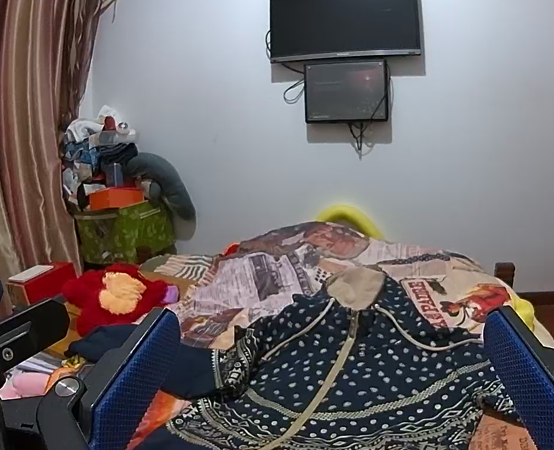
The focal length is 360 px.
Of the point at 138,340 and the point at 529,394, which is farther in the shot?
the point at 138,340

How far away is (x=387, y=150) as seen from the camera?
5.481 feet

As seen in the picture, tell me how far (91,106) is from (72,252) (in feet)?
3.397

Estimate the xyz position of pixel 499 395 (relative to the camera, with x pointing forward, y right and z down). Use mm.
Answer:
(374, 281, 233)

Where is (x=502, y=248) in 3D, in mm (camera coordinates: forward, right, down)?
(1589, 1138, 137)

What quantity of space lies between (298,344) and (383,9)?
5.025 ft

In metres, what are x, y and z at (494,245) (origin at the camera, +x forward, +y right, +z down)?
(1.601, 1.093, 0.120)

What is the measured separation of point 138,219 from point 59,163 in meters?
0.658

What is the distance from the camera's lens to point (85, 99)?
2.154 metres

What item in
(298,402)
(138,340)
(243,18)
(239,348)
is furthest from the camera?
(243,18)

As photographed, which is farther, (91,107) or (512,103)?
(91,107)

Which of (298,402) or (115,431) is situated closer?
(115,431)

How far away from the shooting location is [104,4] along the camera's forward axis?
1994 millimetres

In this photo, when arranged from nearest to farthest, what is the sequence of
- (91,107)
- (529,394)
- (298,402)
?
1. (529,394)
2. (298,402)
3. (91,107)

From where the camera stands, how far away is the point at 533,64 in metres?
1.305

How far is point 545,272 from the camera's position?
1532mm

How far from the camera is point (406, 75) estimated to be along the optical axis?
1544 millimetres

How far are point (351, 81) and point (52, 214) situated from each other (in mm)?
1748

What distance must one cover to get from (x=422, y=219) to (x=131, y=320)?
1.411 m

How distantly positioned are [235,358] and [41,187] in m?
1.736

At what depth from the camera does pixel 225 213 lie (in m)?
2.047

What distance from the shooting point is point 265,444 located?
383mm

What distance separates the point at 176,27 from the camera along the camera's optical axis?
1.880m
